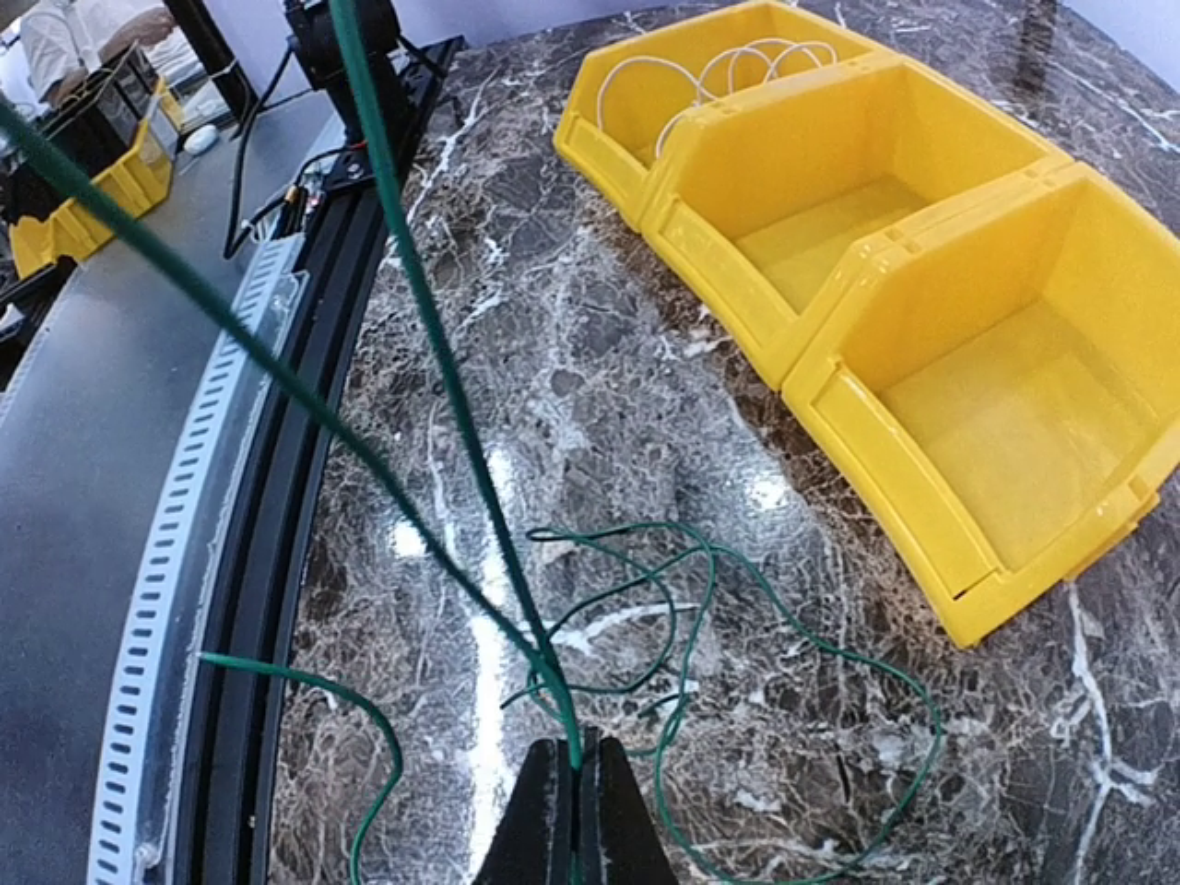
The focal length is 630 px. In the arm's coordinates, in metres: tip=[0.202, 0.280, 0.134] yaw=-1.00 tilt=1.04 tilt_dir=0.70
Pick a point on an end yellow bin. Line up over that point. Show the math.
End yellow bin: pixel (989, 382)
Spot straight below the gripper: (653, 789)
Gap right in the picture ≈ 0.163 m
Gap up in the picture ≈ 0.147 m
Picture right, in the arm's axes = (cos(yaw), sin(yaw)) = (cos(-1.00), sin(-1.00)) = (0.540, -0.841)
Picture up, in the arm's axes = (-sin(yaw), cos(yaw)) = (0.841, 0.540)
Move = gap right · picture right + gap up · picture up = 0.163 · (0.540, -0.841) + 0.147 · (0.841, 0.540) = (0.212, -0.058) m
Goal = tip + move = (0.202, 0.280) + (0.212, -0.058) = (0.414, 0.222) m
Distance to move = √(0.212² + (-0.058)²) = 0.220 m
Already lined up (within 0.02 m)? 0.220 ≥ 0.02, so no
